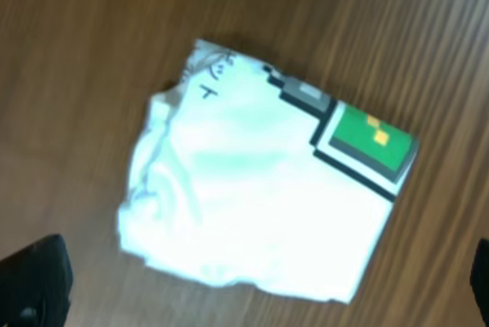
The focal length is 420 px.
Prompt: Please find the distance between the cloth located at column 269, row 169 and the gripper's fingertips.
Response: Straight-line range from the fingertips to the cloth located at column 269, row 169: 0.191 metres.

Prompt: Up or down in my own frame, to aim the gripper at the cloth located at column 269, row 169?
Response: In the gripper's frame, pointing straight at the cloth located at column 269, row 169 requires the gripper to move down.

